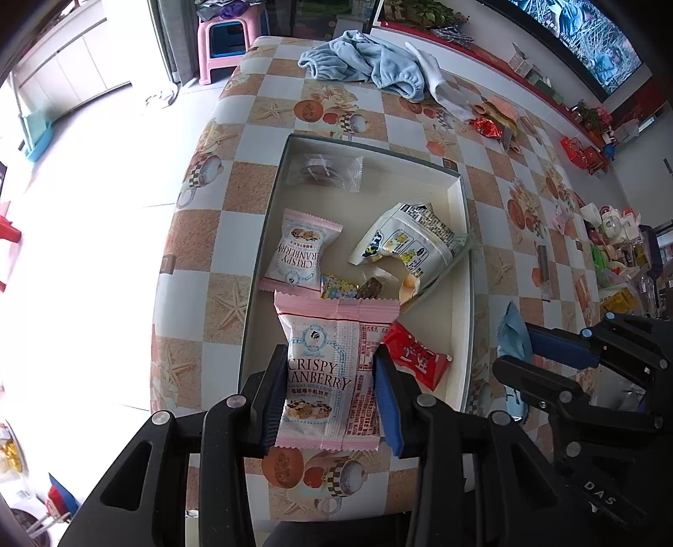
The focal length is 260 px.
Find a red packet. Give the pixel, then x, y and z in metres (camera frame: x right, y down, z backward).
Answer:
[414, 356], at (0.078, 0.064, -0.224)

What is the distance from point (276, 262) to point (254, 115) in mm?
214

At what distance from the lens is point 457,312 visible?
24.8 centimetres

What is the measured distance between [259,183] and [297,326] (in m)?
0.206

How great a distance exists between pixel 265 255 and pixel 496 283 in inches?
10.88

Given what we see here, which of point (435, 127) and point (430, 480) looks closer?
point (430, 480)

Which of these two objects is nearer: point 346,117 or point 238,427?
point 238,427

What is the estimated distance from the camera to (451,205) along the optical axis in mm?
282

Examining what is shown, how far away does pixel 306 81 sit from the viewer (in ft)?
1.005

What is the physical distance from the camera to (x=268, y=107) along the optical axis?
0.923 feet

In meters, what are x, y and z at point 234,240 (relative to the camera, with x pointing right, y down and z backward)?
(-0.093, -0.045, -0.237)

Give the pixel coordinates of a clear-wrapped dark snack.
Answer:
(324, 171)

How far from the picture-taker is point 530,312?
0.924 ft

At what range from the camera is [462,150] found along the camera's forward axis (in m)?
0.323

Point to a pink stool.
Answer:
(204,50)

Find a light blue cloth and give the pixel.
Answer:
(366, 63)

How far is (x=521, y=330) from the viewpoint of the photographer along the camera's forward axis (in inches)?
4.34

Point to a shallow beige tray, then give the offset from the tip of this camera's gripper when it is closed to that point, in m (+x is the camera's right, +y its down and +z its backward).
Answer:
(461, 303), offset (0.137, -0.017, -0.115)

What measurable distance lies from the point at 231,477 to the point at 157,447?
26 mm

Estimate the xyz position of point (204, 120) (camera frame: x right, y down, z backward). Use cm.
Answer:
(-57.4, -76.2, -89.8)

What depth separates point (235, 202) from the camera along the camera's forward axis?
246 millimetres

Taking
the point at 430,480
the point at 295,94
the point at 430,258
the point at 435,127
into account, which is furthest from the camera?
the point at 435,127
